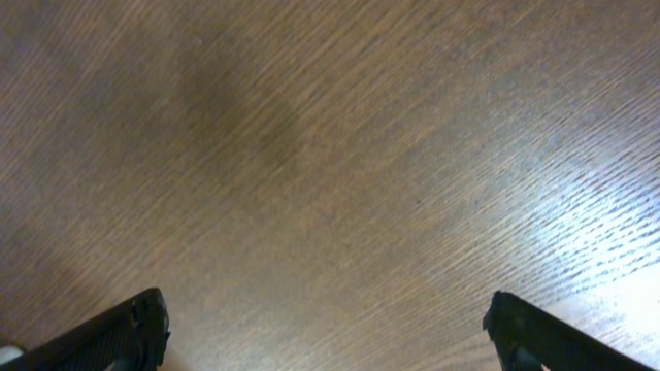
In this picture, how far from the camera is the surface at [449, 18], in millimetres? 156 millimetres.
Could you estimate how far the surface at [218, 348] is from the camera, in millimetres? 215 millimetres.
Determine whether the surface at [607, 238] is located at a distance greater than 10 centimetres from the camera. Yes.
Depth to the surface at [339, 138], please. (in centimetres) 17.4 centimetres.
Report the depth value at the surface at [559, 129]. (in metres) 0.163 metres.
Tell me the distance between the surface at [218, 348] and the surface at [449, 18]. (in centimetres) 23.2 centimetres.
